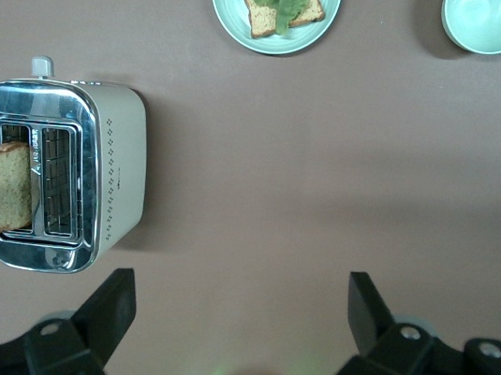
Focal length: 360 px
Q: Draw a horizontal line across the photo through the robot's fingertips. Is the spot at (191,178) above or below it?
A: Above.
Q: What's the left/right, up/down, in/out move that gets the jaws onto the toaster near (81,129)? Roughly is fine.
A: Left: 8 inches; up: 3 inches; forward: 11 inches.
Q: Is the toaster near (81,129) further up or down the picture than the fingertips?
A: Up.
